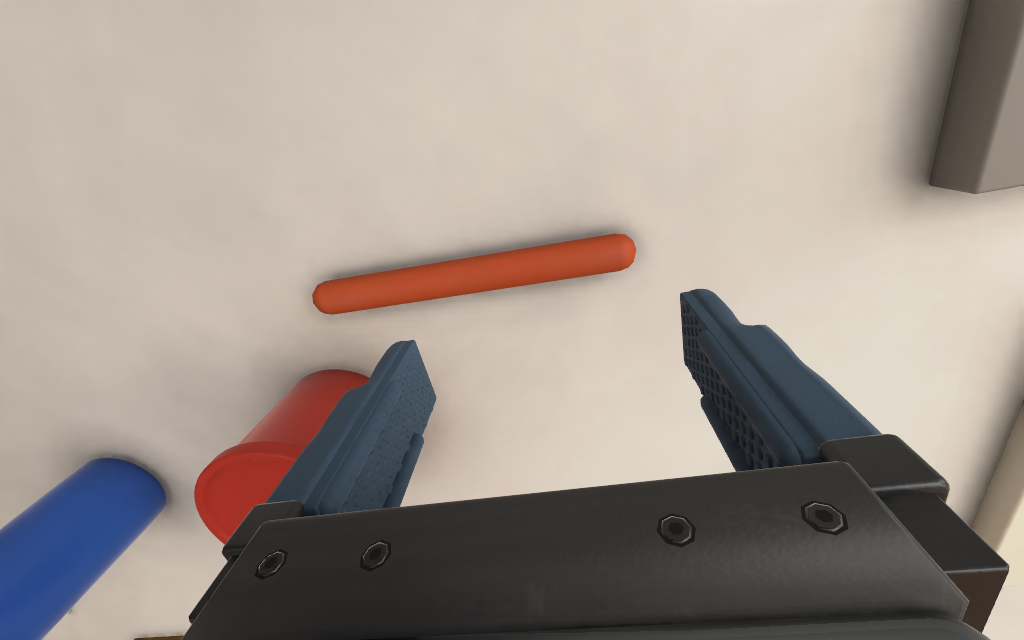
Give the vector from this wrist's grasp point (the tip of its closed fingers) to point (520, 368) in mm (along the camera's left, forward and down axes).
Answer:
(7, 138, 23)

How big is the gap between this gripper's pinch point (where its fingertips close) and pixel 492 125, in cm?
13.7

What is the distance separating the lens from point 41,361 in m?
0.312

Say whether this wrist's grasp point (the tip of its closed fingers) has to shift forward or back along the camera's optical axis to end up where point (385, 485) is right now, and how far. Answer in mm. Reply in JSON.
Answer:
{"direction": "back", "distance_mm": 36}

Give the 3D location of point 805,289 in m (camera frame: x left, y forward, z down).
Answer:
(-0.180, 0.253, -0.019)

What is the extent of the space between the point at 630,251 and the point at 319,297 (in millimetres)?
186

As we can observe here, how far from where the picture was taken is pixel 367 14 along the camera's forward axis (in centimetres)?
20.3

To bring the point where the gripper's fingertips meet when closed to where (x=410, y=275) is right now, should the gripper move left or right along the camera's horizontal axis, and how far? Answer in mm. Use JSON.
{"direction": "left", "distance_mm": 73}

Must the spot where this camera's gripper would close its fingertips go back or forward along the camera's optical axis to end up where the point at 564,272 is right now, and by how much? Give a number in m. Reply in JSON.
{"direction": "forward", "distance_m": 0.082}

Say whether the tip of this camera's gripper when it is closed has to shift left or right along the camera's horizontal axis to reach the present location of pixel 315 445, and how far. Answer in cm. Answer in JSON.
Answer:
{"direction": "left", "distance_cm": 6.4}

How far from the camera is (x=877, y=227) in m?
0.234

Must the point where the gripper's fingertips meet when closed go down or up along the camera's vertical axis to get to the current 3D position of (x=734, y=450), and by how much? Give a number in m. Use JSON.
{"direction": "down", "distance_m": 0.022}

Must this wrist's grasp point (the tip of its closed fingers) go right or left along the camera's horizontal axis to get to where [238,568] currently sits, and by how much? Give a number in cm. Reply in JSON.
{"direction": "left", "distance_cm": 5.6}

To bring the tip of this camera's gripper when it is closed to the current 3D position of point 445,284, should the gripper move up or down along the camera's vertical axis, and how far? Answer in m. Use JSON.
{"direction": "up", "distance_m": 0.032}

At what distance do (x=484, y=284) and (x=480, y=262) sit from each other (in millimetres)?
13

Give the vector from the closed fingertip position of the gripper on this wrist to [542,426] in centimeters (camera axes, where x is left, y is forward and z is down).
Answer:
(-1.0, 16.0, 7.0)

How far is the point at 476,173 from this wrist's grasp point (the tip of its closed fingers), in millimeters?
128

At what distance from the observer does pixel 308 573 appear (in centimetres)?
6.1

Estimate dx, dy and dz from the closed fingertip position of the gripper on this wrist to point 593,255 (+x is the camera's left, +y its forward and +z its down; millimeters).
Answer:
(-32, 76, -47)

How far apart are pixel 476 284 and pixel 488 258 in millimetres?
17
